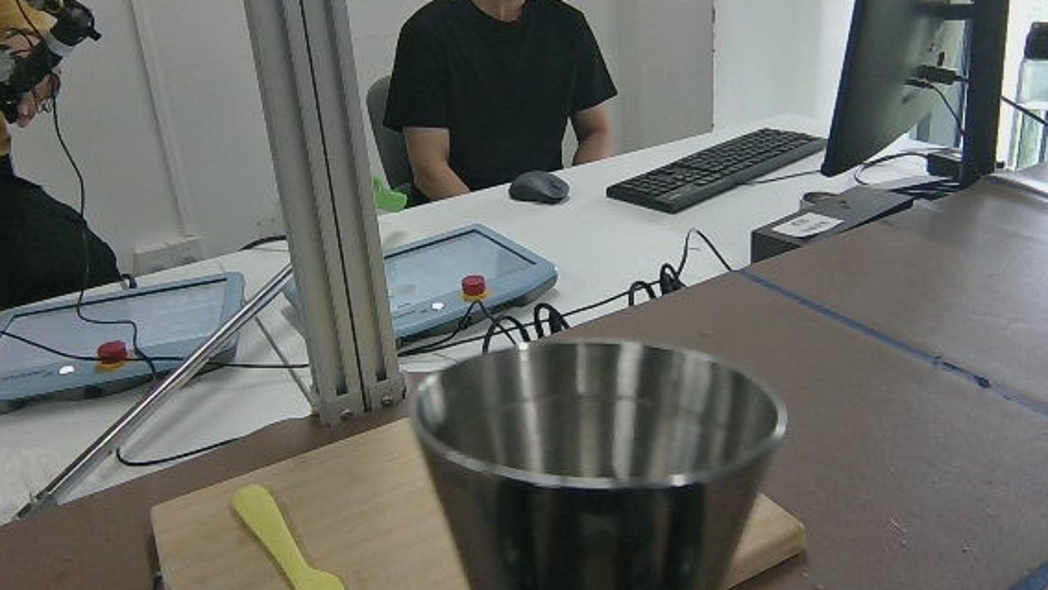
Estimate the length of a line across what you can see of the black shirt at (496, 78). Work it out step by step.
True size ≈ 41.2 cm
Endpoints: (413, 15), (565, 130)
Apparent size = √((565 − 413)² + (130 − 15)²) = 191 px
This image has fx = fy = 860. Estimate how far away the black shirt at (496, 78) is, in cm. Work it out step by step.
Distance = focal length × true size ÷ apparent size = 860 × 41.2 ÷ 191 = 185.5 cm
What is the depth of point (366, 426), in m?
0.633
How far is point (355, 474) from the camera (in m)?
0.565
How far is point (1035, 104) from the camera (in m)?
1.289
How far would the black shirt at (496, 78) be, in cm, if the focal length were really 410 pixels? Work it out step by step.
Distance = focal length × true size ÷ apparent size = 410 × 41.2 ÷ 191 = 88.4 cm
